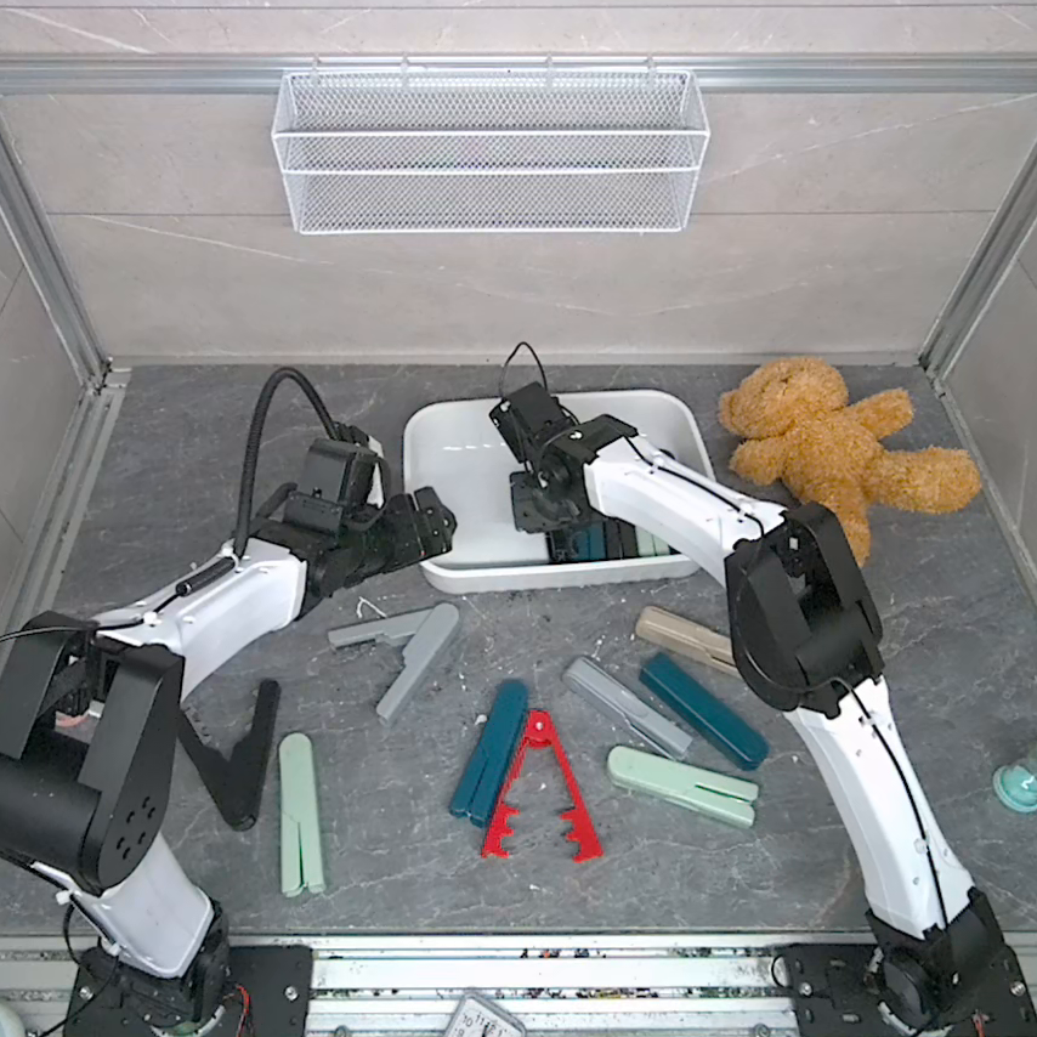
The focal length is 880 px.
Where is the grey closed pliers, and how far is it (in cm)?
(646, 718), 87.4 cm
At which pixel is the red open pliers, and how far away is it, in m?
(539, 731), 0.875 m
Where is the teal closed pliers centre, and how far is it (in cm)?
(481, 791), 84.2 cm
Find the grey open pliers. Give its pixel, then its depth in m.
(423, 634), 0.948 m
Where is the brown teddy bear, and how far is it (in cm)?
(795, 418), 107.7 cm
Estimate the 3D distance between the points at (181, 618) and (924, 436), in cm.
99.6
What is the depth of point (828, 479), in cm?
101.7
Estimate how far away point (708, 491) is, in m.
0.69
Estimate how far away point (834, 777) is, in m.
0.65
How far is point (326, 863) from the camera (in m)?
0.82
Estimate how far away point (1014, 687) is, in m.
0.94
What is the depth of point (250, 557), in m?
0.64
